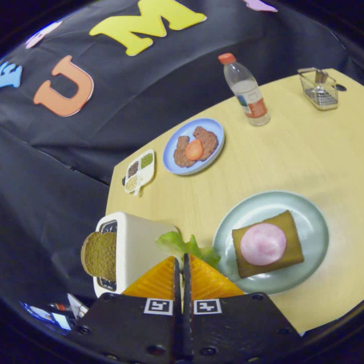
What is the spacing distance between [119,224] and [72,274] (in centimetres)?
93.7

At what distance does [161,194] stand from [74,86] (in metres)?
0.685

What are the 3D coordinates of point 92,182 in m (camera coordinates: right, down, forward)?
(-0.550, -0.004, 0.891)

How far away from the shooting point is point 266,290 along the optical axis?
19.3cm

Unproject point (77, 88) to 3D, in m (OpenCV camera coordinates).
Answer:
(-0.474, -0.483, 0.488)

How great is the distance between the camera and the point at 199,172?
44.5 centimetres

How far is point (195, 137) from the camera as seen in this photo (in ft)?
1.615

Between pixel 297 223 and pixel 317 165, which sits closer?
pixel 297 223

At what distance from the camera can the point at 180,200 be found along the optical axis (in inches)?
17.31

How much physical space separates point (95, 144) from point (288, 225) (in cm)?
90.5

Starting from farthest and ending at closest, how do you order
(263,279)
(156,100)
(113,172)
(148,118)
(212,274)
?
(113,172), (148,118), (156,100), (263,279), (212,274)

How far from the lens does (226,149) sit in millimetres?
428

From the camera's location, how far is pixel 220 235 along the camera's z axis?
0.298 metres

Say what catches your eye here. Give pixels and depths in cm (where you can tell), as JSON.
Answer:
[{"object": "pink round slice", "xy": [263, 245], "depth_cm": 23.1}, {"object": "pale green plate", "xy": [302, 212], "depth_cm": 22.4}, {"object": "blue plate", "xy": [171, 151], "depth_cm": 53.2}, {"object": "white toaster", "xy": [135, 248], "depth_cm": 23.6}, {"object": "leafy greens", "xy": [188, 247]}, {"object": "plastic bottle", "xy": [246, 91], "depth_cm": 28.3}]

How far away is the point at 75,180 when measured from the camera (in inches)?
31.90

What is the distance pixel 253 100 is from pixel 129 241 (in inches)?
16.28

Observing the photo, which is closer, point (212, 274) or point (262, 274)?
point (212, 274)

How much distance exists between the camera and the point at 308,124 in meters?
0.293
